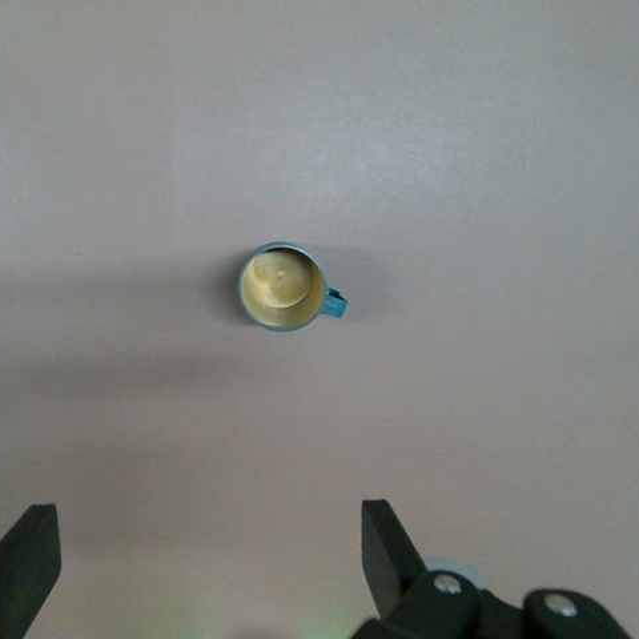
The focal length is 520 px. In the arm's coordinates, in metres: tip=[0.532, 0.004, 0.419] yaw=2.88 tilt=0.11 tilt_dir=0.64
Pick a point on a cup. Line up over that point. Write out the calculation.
Cup: pixel (282, 285)
Spot straight below the gripper: (259, 299)
Error right in the image: about 0.026 m
Error up in the image: about 0.015 m
Image right, in the arm's axes = (cos(yaw), sin(yaw)) = (cos(2.88), sin(2.88)) = (-0.966, 0.259)
Image up, in the arm's axes = (-sin(yaw), cos(yaw)) = (-0.259, -0.966)
Move = error right * image right + error up * image up = 0.026 * (-0.966, 0.259) + 0.015 * (-0.259, -0.966) = (-0.029, -0.008) m
Goal = tip + move = (0.532, 0.004) + (-0.029, -0.008) = (0.503, -0.004) m
Distance to move = sqrt((-0.029)^2 + (-0.008)^2) = 0.030 m
Lined up before moving (within 0.02 m)? 0.030 >= 0.02, so no
